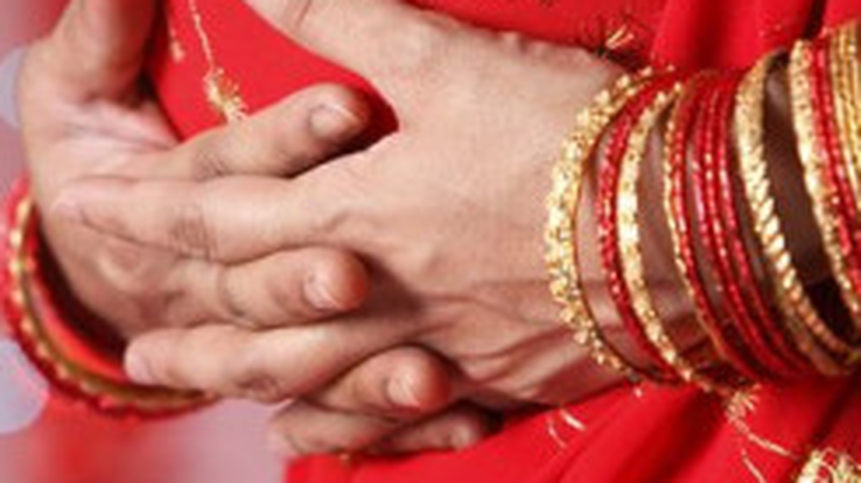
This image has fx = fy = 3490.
### distance from camera to the gold bangle at pixel <771, 229>?
(A) 21.2cm
(B) 36.9cm
(C) 64.3cm
(C)

### Between the red bangle at pixel <57, 327> and the gold bangle at pixel <771, 229>, what's the distance?
(A) 62.7cm
(B) 24.9cm
(C) 39.6cm
(B)

### Depth ordering question: the spot at <750, 425> in front of the red bangle at pixel <57, 327> relative to the camera?
(A) No
(B) Yes
(B)

### Tell me the distance from the viewpoint to the bangle stack at pixel <733, 225>.
(A) 205.7cm
(B) 367.0cm
(C) 64.6cm
(D) 115.2cm
(C)

### Estimate how far from the lens the spot at <393, 50> is.
(A) 70.5cm
(B) 110.7cm
(A)

